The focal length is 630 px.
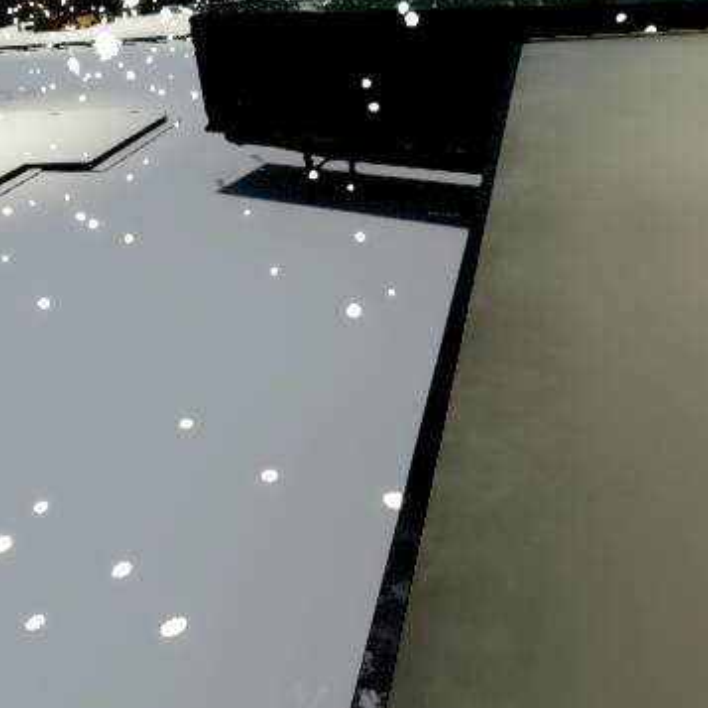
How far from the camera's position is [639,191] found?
2.96 meters

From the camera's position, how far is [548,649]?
1.18 m

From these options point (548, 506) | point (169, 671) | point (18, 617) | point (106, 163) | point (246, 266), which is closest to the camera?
point (548, 506)

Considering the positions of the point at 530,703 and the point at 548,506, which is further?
the point at 548,506

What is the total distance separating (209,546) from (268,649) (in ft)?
4.49

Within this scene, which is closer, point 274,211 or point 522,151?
point 522,151

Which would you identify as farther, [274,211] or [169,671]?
[274,211]

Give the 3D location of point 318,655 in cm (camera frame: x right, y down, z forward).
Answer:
(-32, 262, 534)

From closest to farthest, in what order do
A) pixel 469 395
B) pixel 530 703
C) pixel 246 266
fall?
pixel 530 703
pixel 469 395
pixel 246 266

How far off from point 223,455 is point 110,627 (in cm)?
242

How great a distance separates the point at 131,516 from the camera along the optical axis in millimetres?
6737

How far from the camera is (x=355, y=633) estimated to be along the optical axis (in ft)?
18.0

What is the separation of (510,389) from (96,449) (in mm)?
7001

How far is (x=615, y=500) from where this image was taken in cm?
148

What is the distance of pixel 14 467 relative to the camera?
7470mm

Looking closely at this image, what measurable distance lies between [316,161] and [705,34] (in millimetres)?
11748

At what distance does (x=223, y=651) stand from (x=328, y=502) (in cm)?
195

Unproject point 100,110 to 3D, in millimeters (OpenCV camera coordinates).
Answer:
(-8829, -8343, 21741)

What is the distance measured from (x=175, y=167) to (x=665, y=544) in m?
17.3

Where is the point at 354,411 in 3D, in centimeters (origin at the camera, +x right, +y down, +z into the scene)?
(-3, 76, 808)

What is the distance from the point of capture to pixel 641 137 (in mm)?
3561

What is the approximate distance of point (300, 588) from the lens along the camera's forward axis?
19.4 ft

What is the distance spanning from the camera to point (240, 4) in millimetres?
13956
